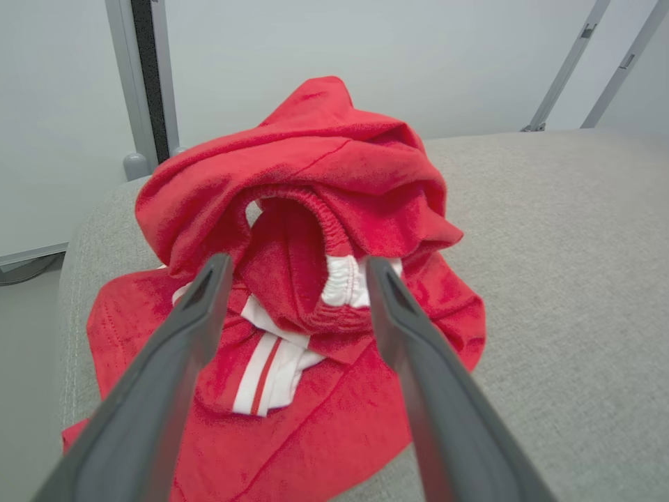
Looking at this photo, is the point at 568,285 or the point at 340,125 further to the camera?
the point at 568,285

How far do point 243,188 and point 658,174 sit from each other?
626mm

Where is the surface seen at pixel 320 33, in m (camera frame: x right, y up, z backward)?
(-0.024, 0.369, -0.569)

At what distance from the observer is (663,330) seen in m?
0.262

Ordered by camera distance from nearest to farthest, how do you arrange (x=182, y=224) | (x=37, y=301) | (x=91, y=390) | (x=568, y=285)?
1. (x=182, y=224)
2. (x=91, y=390)
3. (x=568, y=285)
4. (x=37, y=301)

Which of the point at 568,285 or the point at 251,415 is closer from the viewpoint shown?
the point at 251,415

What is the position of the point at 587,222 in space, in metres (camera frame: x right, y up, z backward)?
(0.250, 0.028, -0.353)

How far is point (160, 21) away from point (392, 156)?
48.4 cm

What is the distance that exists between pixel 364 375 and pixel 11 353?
63.5 centimetres

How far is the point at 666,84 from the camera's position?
76.9 centimetres

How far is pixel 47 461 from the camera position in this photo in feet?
1.338

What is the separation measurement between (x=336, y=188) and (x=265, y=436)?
0.388 ft

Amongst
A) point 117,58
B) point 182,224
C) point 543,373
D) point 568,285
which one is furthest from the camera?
point 117,58

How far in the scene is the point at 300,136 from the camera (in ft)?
0.531

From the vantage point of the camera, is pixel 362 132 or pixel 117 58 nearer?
pixel 362 132

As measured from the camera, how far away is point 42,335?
0.526 metres

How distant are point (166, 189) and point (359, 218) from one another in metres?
0.093

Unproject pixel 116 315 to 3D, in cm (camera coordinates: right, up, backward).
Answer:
(-12.5, -3.7, -18.3)

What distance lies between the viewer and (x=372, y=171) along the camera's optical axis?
15.2 cm

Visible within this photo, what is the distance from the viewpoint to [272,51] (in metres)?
0.550

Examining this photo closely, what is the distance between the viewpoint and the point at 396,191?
0.166 m

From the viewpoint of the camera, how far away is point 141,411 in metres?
0.057

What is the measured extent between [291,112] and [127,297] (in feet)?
0.473
